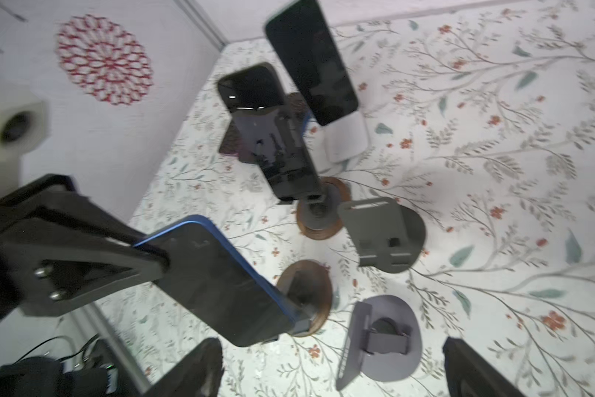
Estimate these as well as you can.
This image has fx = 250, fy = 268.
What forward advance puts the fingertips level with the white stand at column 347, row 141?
Around 0.333 metres.
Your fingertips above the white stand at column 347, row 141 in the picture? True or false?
False.
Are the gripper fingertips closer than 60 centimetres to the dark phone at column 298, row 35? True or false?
True.
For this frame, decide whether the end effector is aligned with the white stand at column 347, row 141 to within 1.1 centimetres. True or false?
False.
